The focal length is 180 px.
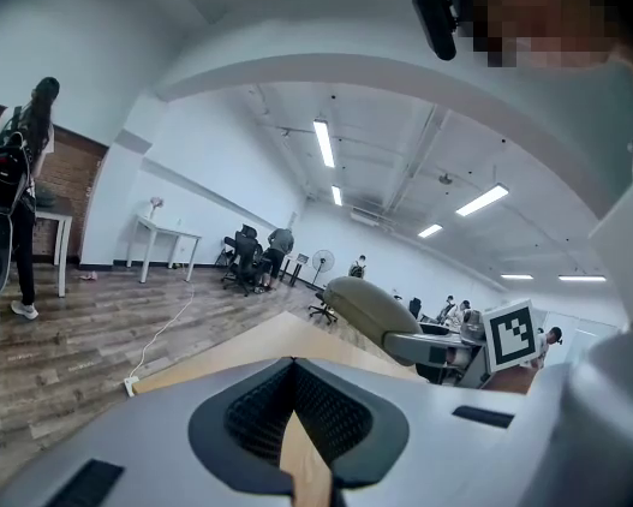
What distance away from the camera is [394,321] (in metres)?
0.217

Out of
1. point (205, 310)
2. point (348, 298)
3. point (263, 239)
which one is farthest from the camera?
point (263, 239)

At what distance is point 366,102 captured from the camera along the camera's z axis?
2.176 m

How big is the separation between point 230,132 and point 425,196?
4.488 meters

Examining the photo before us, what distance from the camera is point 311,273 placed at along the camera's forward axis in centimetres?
603.7

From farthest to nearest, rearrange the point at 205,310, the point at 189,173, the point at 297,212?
the point at 297,212
the point at 189,173
the point at 205,310

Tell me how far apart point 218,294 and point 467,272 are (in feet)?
23.942

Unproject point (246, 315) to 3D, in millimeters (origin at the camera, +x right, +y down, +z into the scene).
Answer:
(-936, 836, 2252)

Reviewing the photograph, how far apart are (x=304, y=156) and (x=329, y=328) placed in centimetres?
391.0

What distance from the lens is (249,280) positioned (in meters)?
3.140

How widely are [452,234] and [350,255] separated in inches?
139.30

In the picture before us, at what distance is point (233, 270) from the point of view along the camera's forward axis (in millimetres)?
2788

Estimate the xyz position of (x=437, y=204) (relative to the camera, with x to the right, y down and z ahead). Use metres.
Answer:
(3.165, -1.291, 4.294)

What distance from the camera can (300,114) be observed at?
9.047 feet

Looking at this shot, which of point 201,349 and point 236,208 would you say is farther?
point 236,208

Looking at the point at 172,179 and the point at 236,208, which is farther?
the point at 236,208

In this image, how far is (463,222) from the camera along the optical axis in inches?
176.41

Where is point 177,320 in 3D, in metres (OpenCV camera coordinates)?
(-1.364, 0.648, 1.415)

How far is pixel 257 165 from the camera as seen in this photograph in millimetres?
3495

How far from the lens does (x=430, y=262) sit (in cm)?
559.7

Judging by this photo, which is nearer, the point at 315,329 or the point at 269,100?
the point at 315,329

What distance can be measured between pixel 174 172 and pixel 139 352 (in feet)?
7.476

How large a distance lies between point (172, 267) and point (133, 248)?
30.76 inches
